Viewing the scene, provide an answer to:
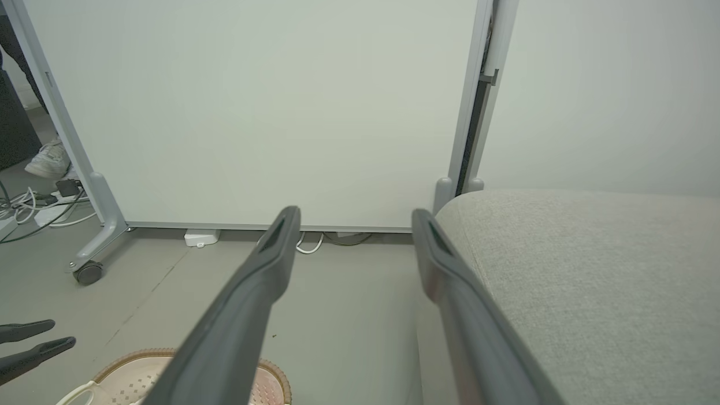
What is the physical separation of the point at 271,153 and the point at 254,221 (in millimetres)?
225

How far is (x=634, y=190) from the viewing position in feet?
2.326

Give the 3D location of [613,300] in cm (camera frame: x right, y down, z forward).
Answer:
(22.2, 8.6, 23.9)

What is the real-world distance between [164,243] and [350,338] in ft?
2.154

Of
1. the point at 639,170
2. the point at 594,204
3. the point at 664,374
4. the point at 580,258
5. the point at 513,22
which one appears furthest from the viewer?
the point at 639,170

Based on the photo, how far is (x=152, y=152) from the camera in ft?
2.311

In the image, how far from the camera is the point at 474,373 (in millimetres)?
56

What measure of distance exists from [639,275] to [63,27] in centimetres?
105.6

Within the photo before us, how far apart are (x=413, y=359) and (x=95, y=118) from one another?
3.038 ft

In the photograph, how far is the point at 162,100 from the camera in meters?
0.636

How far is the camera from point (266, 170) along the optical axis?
2.373 ft

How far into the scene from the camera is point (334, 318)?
643mm

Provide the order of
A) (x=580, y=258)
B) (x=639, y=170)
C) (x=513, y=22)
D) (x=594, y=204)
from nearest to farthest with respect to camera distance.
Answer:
(x=580, y=258)
(x=594, y=204)
(x=513, y=22)
(x=639, y=170)

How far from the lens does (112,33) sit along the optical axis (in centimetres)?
56.5

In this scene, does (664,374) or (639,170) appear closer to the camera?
(664,374)

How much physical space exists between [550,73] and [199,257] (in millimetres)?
991

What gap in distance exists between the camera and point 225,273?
75.4cm

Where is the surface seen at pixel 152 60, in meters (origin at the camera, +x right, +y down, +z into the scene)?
(-0.451, -0.308, 0.592)

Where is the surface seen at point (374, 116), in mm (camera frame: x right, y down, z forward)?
(31, -196, 646)

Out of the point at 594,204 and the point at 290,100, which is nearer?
the point at 594,204

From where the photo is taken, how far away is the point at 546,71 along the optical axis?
57.8 centimetres

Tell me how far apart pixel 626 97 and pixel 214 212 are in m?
1.051

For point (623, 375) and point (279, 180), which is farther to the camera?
point (279, 180)
